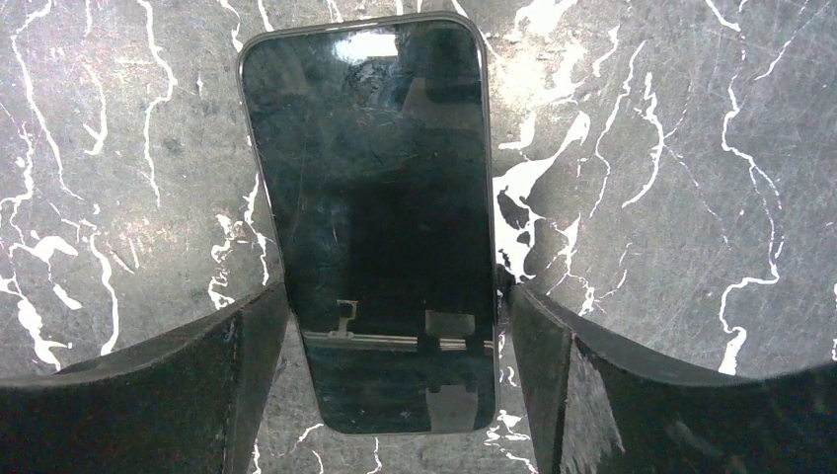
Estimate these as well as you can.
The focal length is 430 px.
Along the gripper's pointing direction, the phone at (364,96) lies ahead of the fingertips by 1.2 inches.
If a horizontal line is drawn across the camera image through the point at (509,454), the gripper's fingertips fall above it.
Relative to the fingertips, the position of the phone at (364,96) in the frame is higher.
